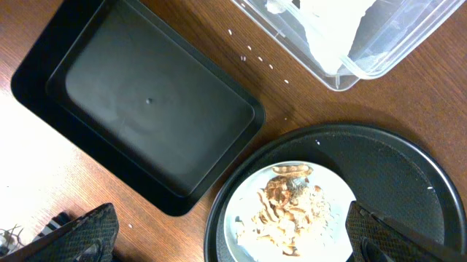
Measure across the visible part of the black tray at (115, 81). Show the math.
Physical size ≈ 28.1 cm
Edges: (46, 26), (228, 165)
Size in the image = √((228 − 46)² + (165 − 26)²) = 229 px
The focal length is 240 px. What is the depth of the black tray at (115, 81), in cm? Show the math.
Depth = focal length × physical size / size in the image = 240 × 28.1 / 229 = 29.4 cm
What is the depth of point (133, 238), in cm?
35.4
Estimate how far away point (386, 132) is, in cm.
31.4
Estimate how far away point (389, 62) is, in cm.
21.6
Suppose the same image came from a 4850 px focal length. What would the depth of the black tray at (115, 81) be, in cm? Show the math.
Depth = focal length × physical size / size in the image = 4850 × 28.1 / 229 = 595.1 cm
